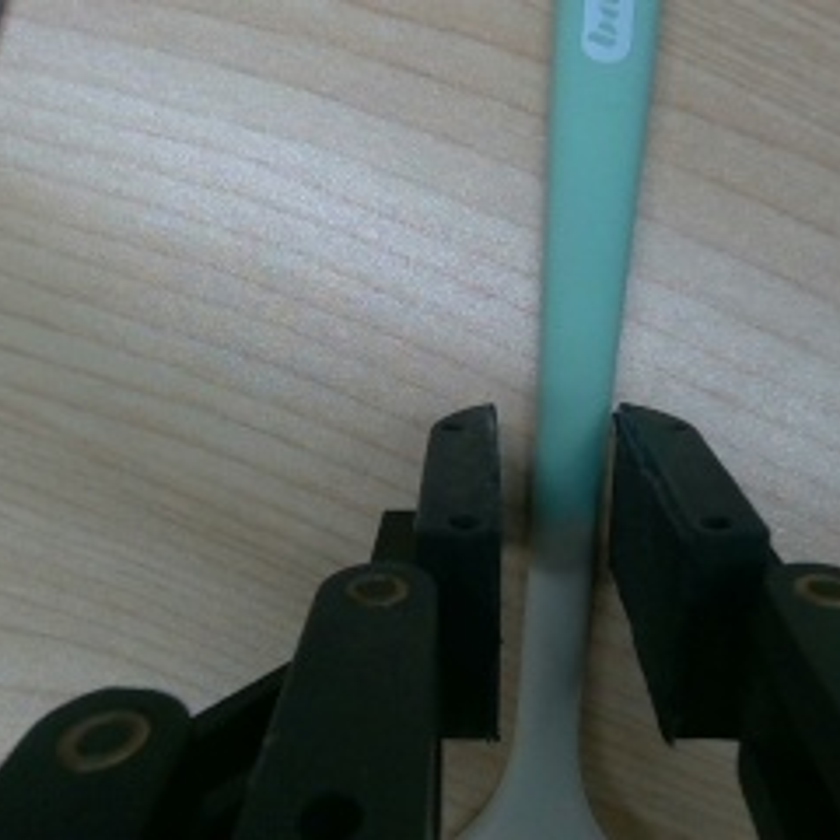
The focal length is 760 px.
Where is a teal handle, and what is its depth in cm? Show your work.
Location: (593, 183)
Edge pixels: (544, 257), (627, 264)
Span in the image = √((627 − 544)² + (264 − 257)²) = 83 px
Actual span ≈ 1.2 cm
Distance from the camera = focal length × actual span ÷ span in the image = 760 × 1.2 ÷ 83 = 11.0 cm
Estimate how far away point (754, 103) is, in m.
0.11
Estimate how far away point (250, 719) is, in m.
0.07
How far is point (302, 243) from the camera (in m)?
0.12
